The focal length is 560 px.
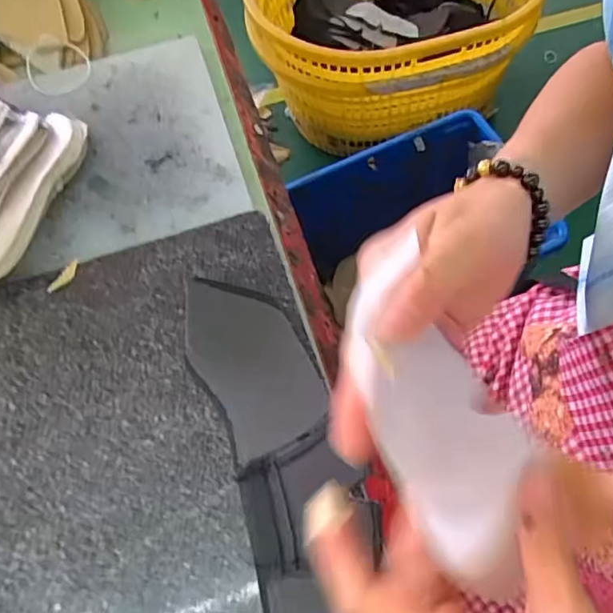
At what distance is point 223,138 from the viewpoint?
0.47 m

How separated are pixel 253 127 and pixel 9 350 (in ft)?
0.89

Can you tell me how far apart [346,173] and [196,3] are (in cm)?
31.6

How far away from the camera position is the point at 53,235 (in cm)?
45.1

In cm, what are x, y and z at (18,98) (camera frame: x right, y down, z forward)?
(-24.4, -17.9, 51.9)

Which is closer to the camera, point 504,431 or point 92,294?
point 504,431

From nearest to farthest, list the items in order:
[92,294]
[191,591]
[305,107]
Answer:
[191,591] → [92,294] → [305,107]

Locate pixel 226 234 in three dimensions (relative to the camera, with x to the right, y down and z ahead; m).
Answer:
(-0.057, -0.053, 0.425)

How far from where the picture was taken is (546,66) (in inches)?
58.60

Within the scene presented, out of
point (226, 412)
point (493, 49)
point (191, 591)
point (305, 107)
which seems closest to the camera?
point (191, 591)

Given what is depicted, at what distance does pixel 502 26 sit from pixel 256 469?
102.1cm

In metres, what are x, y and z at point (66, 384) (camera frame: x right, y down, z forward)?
(-0.157, 0.052, 0.395)

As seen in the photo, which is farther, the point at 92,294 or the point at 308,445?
the point at 92,294

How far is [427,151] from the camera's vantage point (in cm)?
82.7

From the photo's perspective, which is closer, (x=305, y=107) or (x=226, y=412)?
(x=226, y=412)

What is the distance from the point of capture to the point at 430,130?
0.81 m

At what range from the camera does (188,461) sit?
0.36m

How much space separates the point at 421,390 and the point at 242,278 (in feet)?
0.72

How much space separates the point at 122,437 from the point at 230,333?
0.09 metres

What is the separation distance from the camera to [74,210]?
1.498ft

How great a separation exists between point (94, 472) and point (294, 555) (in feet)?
0.45

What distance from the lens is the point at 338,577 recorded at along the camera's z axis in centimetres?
20.3

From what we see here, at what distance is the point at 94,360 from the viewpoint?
400mm
